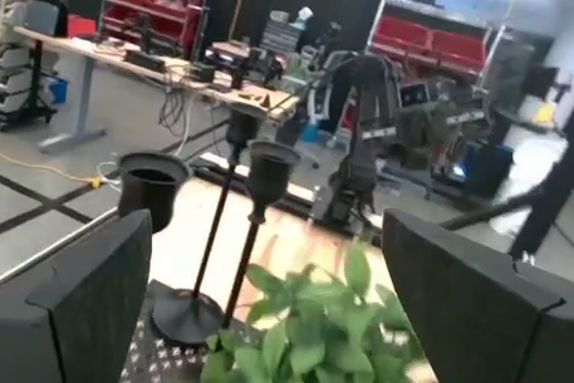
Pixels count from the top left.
From the wrist camera view, how far is the black candle stick holders seen at (256, 170) from the fingertips?
11.4 cm
